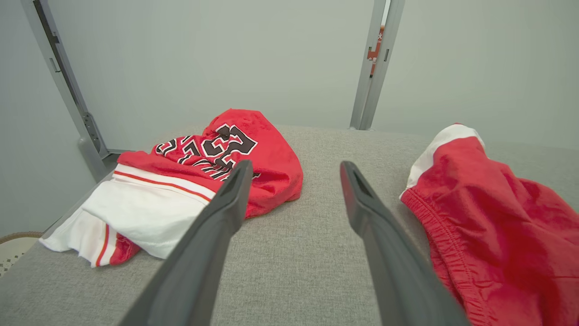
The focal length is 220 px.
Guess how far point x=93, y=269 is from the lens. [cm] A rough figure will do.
approx. 20 cm
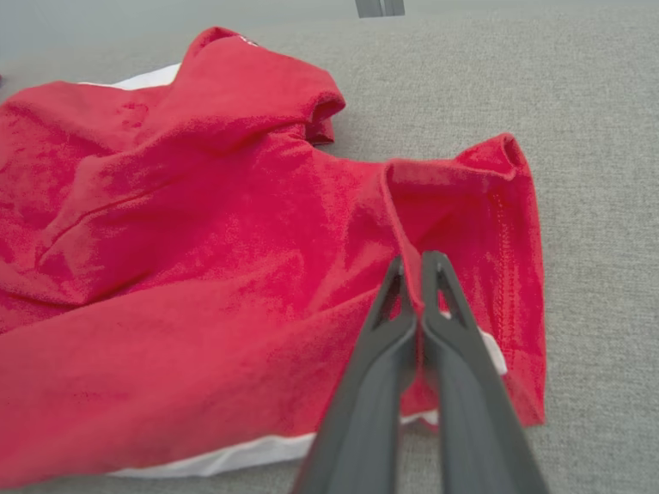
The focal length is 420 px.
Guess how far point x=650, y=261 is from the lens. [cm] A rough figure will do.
approx. 15 cm
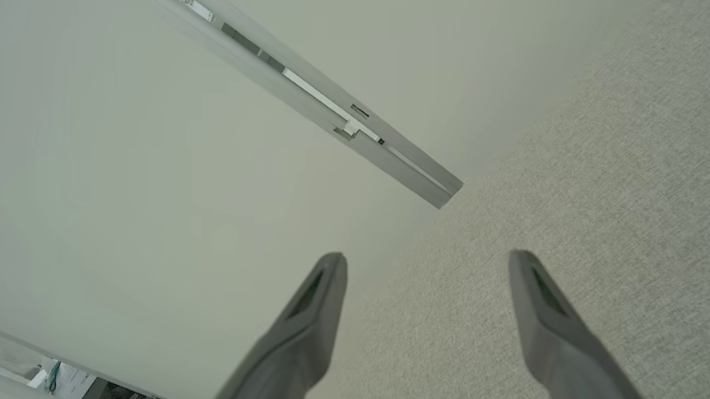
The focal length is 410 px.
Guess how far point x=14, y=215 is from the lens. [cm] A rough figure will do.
approx. 94 cm
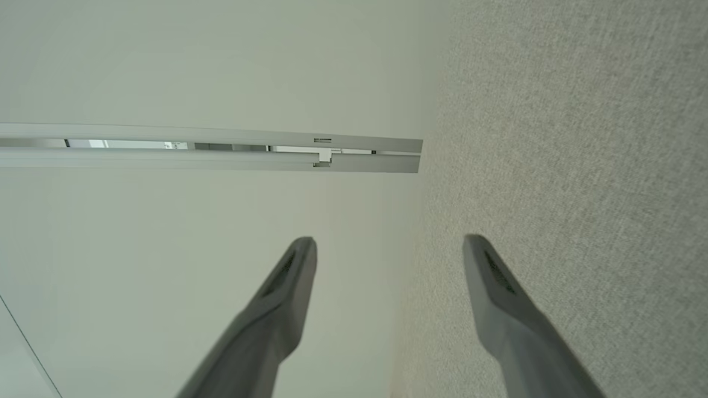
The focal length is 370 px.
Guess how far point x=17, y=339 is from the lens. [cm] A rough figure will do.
approx. 95 cm
